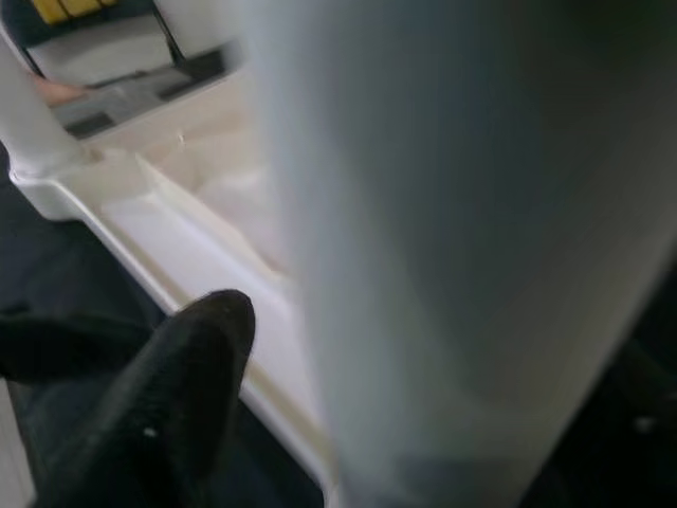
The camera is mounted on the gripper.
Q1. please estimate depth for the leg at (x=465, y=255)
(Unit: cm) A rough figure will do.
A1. 6 centimetres, roughly.

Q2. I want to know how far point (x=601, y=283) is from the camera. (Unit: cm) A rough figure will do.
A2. It's 6 centimetres away.

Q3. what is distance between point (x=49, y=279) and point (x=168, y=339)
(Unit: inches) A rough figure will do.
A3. Best guess: 10 inches.

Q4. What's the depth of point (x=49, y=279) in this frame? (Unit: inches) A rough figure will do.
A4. 11 inches from the camera.

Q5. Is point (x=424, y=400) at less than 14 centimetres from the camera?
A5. yes

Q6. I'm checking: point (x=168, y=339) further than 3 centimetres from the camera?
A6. yes

